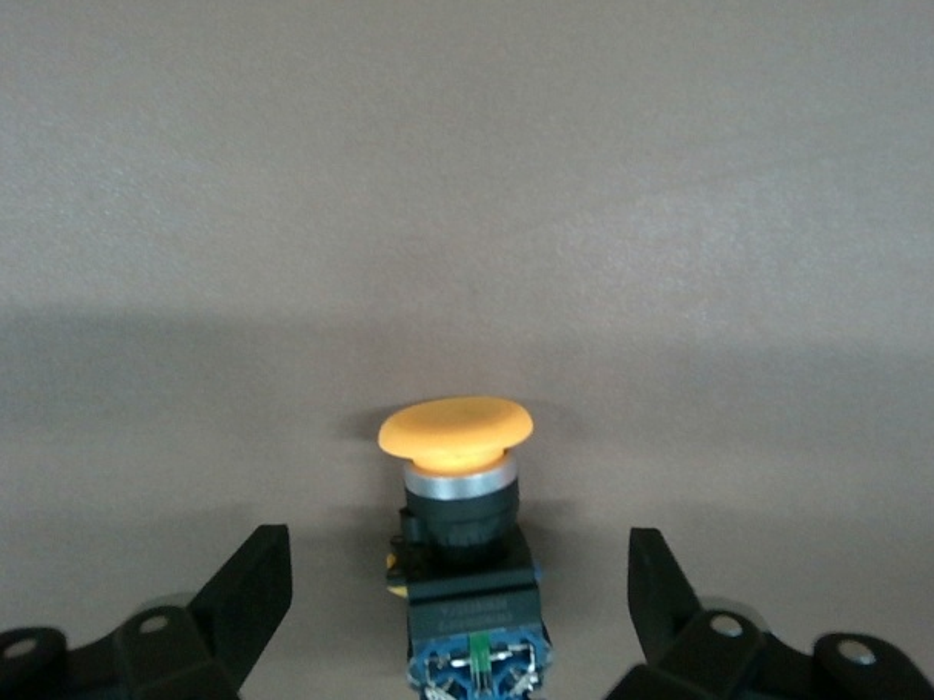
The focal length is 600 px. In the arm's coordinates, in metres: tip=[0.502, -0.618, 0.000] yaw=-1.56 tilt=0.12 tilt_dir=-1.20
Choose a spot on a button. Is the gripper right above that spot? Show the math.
Button: at (469, 570)
Where the gripper would land: (459, 563)
Offset right in the image: about 0.002 m
Offset up in the image: about 0.008 m
Image right, in the arm's axes = (cos(yaw), sin(yaw)) = (cos(-1.56), sin(-1.56)) = (0.011, -1.000)
Image up, in the arm's axes = (-sin(yaw), cos(yaw)) = (1.000, 0.011)
Move = offset right * image right + offset up * image up = 0.002 * (0.011, -1.000) + 0.008 * (1.000, 0.011) = (0.008, -0.002) m
Target = tip + move = (0.502, -0.618) + (0.008, -0.002) = (0.510, -0.620) m
Length of the move = sqrt(0.008^2 + (-0.002)^2) = 0.008 m
Lined up (within 0.02 m)? 0.008 < 0.02, so yes
